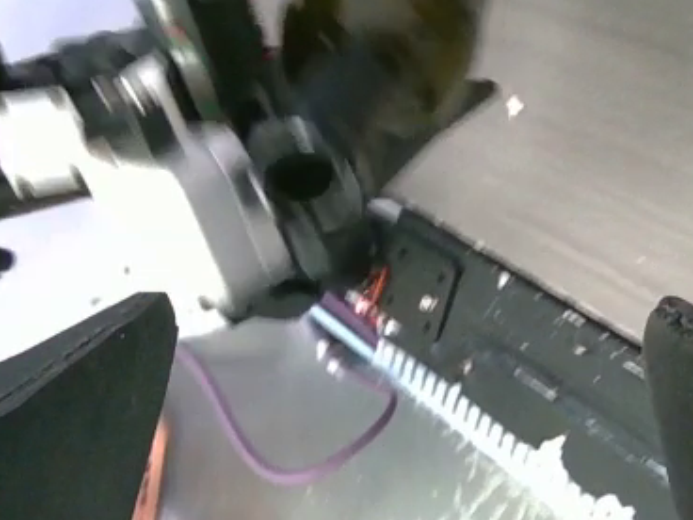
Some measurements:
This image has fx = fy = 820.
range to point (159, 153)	0.21 m
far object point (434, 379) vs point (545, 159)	Point (434, 379)
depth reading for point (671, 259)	0.45 m
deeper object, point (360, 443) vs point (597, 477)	Point (360, 443)
